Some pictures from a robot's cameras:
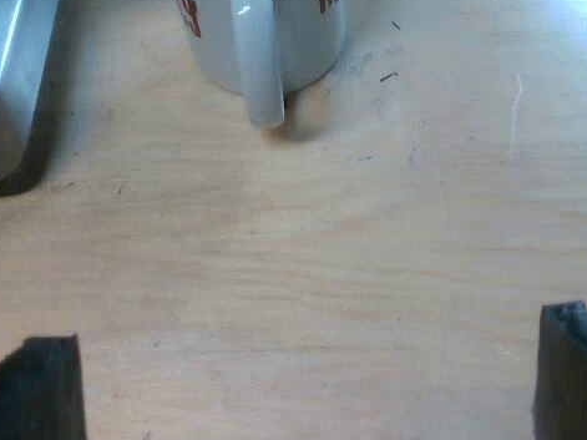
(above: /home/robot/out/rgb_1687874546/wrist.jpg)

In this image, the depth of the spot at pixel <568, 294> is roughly 300 millimetres.
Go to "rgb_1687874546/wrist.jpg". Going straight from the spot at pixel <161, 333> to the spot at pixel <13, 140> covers 111 millimetres.
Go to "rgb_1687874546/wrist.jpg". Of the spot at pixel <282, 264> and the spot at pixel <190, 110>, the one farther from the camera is the spot at pixel <190, 110>.
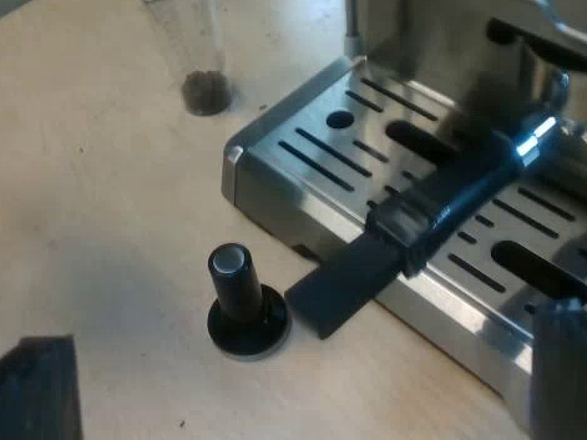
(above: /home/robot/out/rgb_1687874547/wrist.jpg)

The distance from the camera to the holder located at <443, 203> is 307 millimetres.
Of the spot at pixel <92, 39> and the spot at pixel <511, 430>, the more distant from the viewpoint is the spot at pixel <92, 39>.
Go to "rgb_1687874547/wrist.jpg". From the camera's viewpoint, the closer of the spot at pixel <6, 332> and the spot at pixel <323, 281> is the spot at pixel <323, 281>.
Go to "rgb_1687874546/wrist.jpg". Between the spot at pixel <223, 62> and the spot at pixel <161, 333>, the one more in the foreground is the spot at pixel <161, 333>.
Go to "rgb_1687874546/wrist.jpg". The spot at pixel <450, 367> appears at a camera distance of 288 millimetres.
